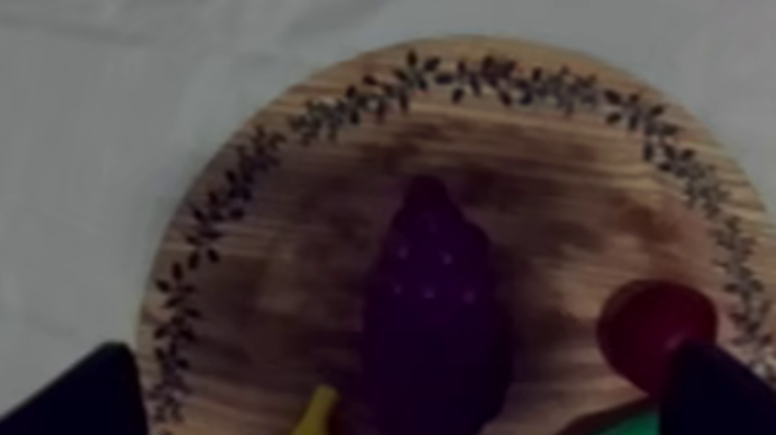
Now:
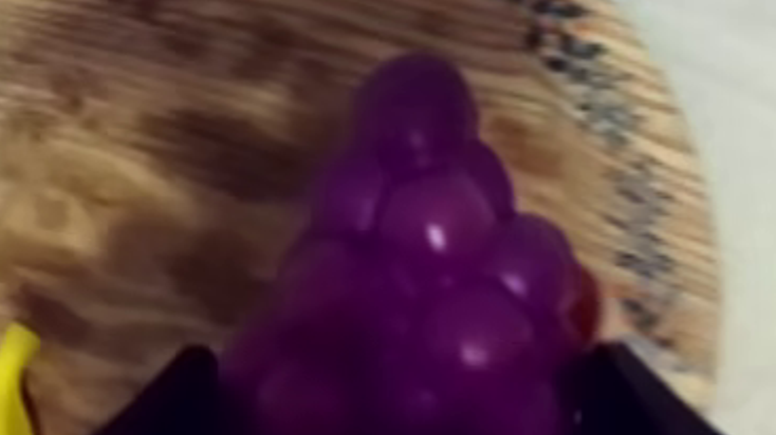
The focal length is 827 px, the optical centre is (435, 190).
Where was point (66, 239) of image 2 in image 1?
[353, 326]
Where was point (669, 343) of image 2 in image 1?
[768, 339]
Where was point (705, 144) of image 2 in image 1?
[772, 203]
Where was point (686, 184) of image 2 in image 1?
[763, 231]
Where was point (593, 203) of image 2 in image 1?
[703, 254]
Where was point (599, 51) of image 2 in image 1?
[691, 153]
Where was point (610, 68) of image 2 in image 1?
[699, 164]
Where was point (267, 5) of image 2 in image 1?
[472, 154]
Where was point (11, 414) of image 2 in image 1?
out of view
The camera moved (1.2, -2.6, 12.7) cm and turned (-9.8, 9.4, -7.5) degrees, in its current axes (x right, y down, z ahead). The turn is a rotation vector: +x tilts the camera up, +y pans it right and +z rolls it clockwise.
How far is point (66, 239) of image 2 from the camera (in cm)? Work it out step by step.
Match in image 1: (353, 326)
Lens distortion: too large to triangulate
Estimated depth ≈ 23.6 cm
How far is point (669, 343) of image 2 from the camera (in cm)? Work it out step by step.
Match in image 1: (768, 339)
Lens distortion: too large to triangulate
Estimated depth ≈ 24.2 cm
